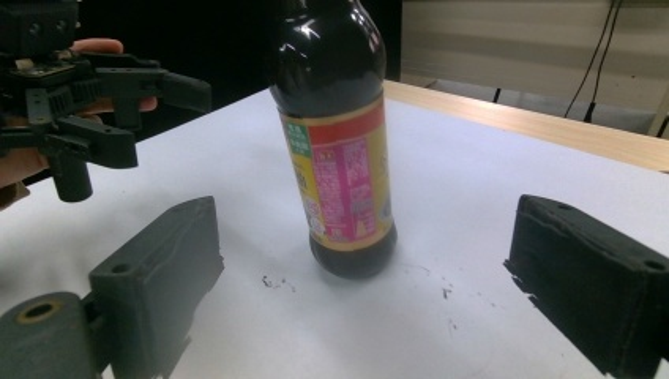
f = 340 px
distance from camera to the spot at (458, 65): 153 centimeters
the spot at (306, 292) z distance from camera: 25 centimeters
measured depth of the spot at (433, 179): 33 centimeters
